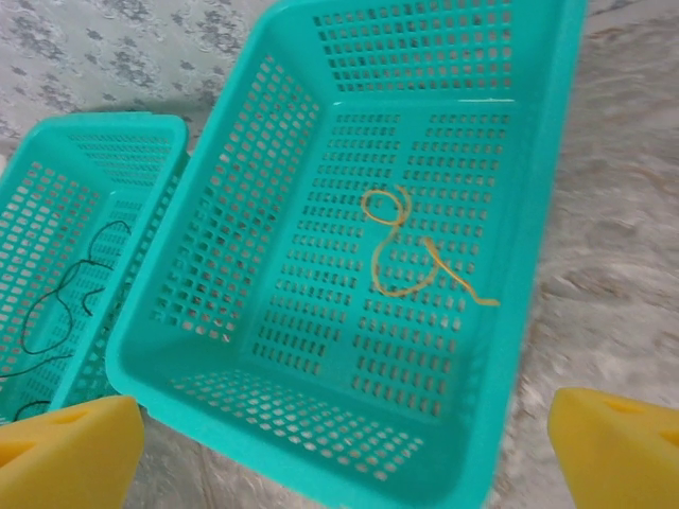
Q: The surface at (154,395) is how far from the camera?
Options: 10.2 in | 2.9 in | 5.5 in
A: 10.2 in
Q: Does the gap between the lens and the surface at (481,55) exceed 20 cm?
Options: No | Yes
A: Yes
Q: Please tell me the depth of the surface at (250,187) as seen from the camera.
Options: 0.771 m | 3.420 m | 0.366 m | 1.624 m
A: 0.366 m
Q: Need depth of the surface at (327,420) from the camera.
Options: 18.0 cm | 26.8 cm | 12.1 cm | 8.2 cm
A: 26.8 cm
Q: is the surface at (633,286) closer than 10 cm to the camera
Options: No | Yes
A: No
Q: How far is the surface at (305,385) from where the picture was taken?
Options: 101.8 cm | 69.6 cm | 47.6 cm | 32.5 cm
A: 32.5 cm
